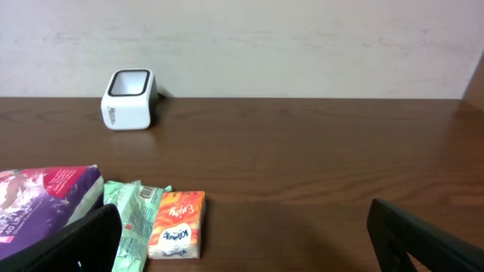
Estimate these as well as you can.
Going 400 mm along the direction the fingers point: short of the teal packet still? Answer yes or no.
No
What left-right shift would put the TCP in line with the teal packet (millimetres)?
121 left
